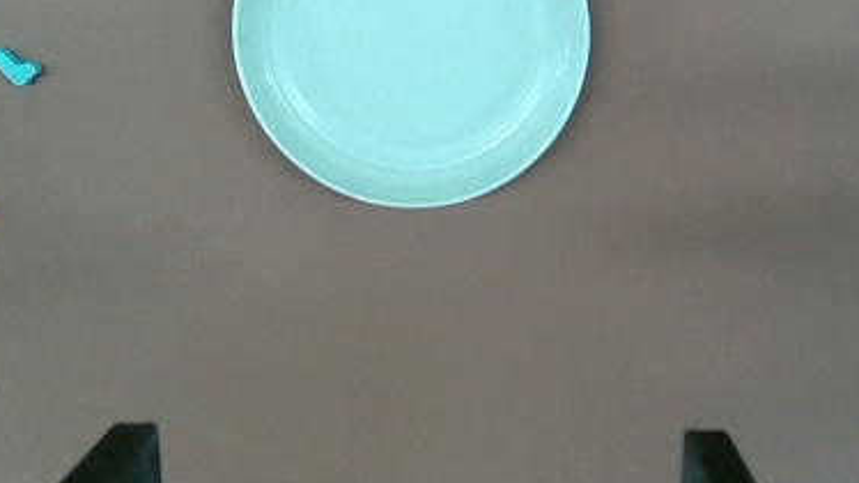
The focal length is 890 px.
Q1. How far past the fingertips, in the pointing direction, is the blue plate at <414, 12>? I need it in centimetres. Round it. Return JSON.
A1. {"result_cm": 36}

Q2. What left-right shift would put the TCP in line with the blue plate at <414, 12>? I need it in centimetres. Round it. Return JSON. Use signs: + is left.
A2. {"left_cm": 3}

